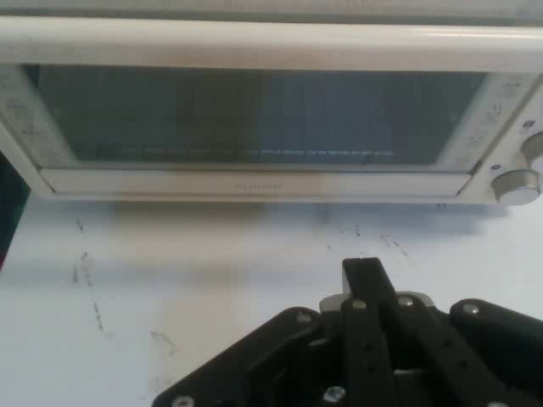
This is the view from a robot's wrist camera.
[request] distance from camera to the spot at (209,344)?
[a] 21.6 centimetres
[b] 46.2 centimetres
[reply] [b] 46.2 centimetres
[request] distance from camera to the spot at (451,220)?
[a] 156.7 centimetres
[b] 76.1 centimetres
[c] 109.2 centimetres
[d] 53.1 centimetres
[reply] [d] 53.1 centimetres
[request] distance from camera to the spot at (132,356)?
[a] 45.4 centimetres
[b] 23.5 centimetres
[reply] [a] 45.4 centimetres
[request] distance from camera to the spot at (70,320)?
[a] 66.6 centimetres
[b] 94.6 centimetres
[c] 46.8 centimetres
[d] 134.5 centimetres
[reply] [c] 46.8 centimetres
